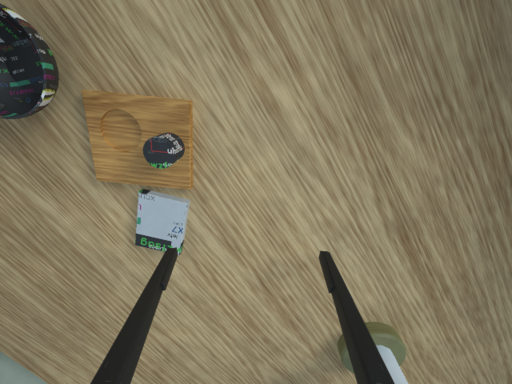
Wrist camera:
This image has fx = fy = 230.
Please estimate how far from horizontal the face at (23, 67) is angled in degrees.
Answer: 0
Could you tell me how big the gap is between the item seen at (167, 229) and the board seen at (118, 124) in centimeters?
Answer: 0.8
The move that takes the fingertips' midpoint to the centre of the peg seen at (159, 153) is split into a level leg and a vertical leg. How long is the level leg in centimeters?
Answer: 9.6
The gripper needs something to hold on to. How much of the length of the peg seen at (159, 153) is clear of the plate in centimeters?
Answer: 2.7
